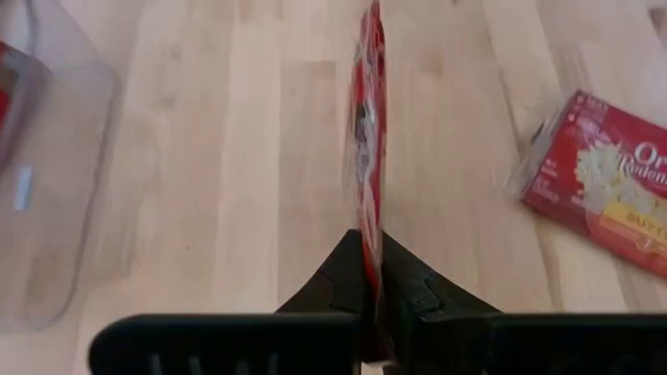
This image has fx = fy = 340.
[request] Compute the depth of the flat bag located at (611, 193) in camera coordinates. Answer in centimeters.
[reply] about 23.1 centimeters
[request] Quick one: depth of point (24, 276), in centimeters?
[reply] about 24.6 centimeters
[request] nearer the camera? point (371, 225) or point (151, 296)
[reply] point (371, 225)
